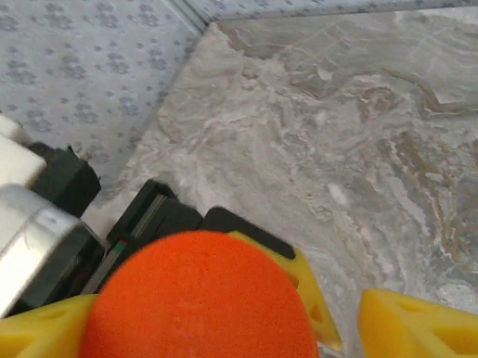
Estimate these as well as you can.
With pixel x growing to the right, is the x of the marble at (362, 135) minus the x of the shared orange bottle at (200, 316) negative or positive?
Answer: Positive
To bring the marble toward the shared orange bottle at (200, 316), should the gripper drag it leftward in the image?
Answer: Yes
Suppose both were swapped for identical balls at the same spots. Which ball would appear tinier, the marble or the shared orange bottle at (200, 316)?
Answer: The marble
